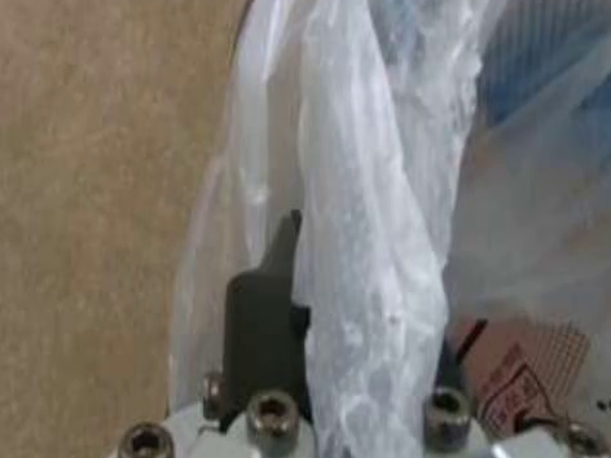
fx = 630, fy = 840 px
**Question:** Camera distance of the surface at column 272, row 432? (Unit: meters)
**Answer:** The camera is 0.098m from the surface at column 272, row 432.

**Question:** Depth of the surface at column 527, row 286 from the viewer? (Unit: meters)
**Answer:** It's about 0.237m away.

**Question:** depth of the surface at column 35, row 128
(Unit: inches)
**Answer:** Close to 20.2in.

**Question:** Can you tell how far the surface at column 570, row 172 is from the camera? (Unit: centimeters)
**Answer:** The depth is 21.7cm.

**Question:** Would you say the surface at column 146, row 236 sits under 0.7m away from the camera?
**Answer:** Yes

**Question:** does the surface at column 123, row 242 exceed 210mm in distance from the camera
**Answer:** Yes

